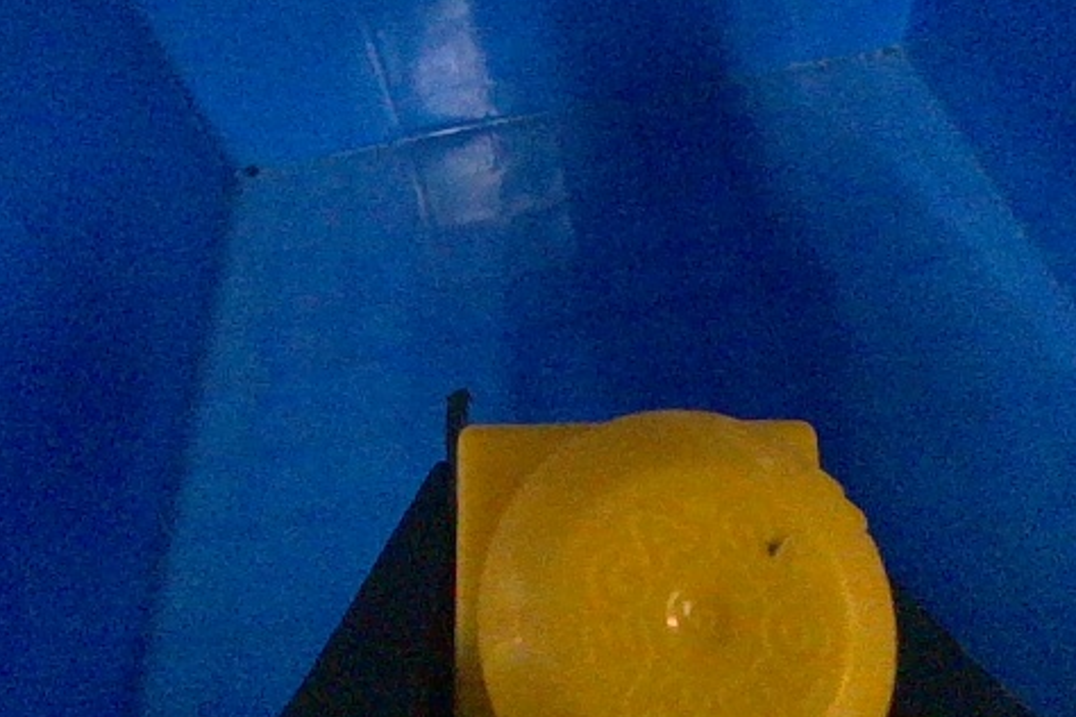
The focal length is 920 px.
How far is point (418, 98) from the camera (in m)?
0.406
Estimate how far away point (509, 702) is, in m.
0.063
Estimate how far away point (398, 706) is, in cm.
6.3
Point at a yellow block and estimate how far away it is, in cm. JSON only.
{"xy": [682, 602], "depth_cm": 6.3}
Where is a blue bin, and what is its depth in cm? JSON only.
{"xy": [459, 71], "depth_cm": 39.7}
